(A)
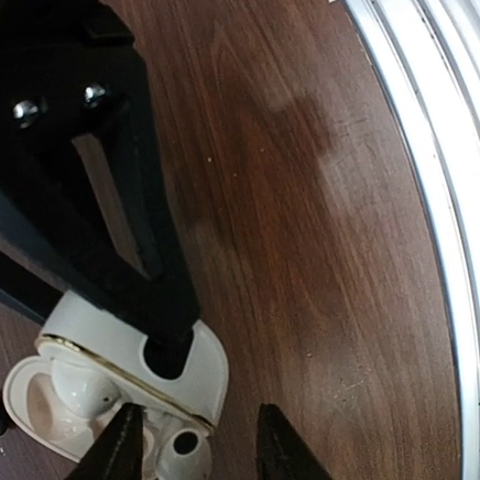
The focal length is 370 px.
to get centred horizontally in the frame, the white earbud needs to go right.
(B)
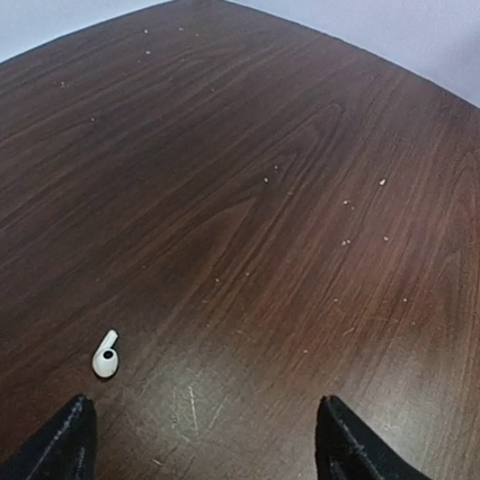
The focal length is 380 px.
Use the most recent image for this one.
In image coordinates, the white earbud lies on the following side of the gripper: left.
